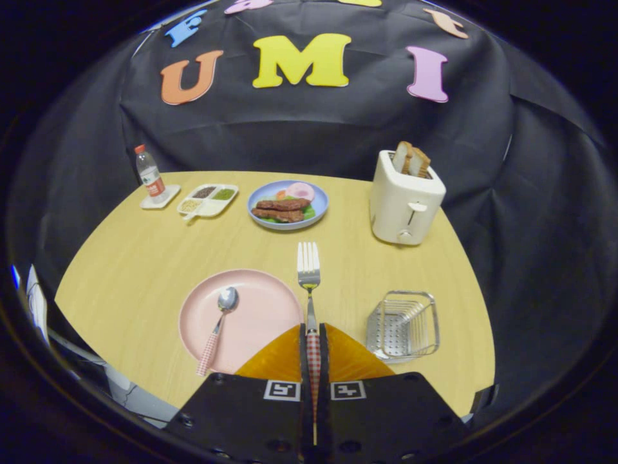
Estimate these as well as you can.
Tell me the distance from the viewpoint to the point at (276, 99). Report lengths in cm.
Estimated at 57.5 centimeters.
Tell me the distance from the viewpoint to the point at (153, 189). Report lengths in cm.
Estimated at 49.4 centimeters.
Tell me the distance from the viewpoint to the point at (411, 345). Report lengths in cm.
Estimated at 24.4 centimeters.
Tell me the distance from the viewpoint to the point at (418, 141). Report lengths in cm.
Estimated at 62.3 centimeters.
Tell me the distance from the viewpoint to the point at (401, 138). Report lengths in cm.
Estimated at 62.8 centimeters.
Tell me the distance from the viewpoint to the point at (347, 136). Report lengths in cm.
Estimated at 65.2 centimeters.
